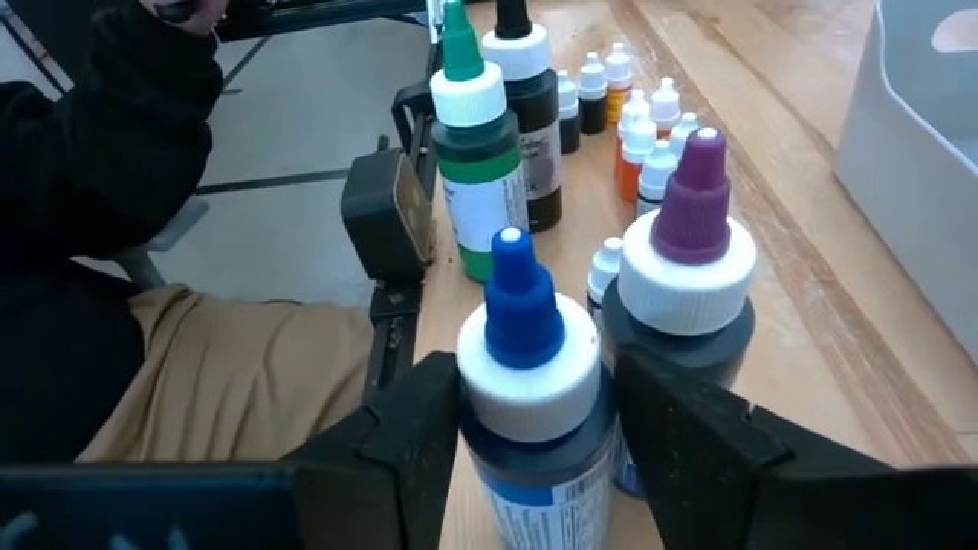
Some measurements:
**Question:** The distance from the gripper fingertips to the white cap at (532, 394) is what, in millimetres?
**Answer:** 22

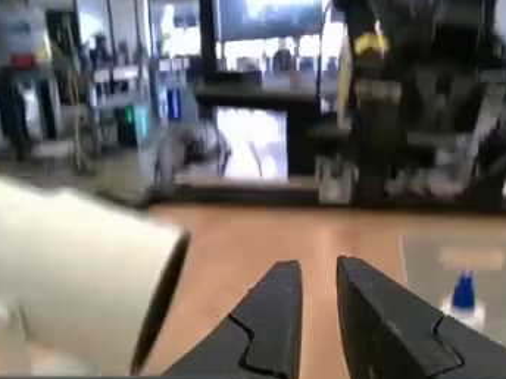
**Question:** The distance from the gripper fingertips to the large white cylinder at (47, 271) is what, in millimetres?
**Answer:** 238

